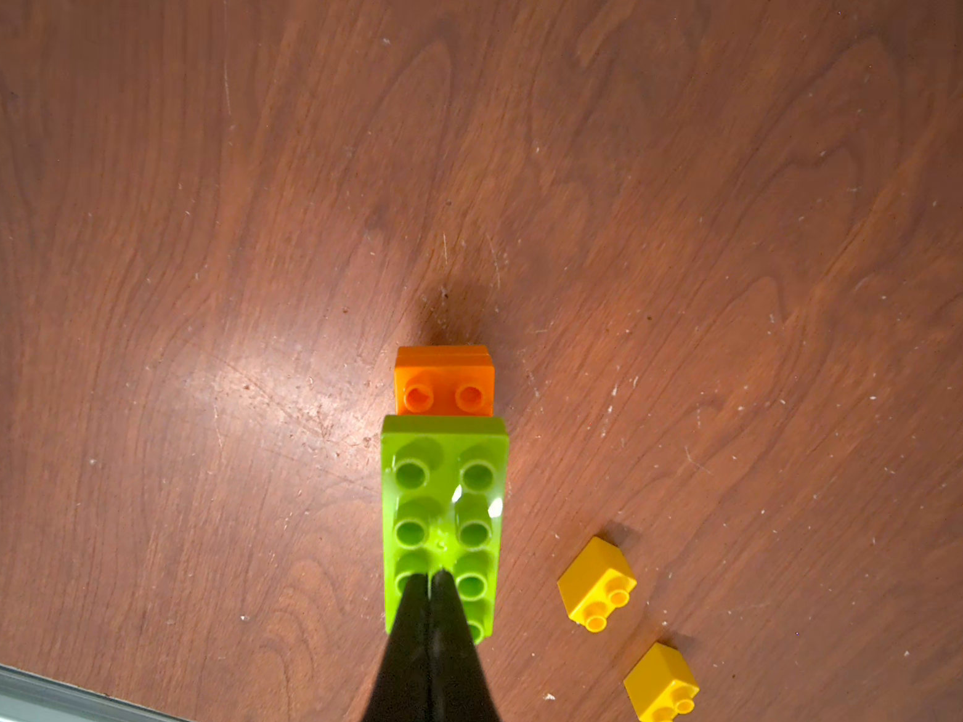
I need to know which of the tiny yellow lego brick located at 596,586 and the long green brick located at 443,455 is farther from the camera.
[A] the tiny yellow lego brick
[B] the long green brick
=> A
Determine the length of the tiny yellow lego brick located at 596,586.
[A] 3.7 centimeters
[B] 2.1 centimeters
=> A
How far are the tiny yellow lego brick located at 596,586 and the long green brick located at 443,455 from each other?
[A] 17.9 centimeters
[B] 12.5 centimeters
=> B
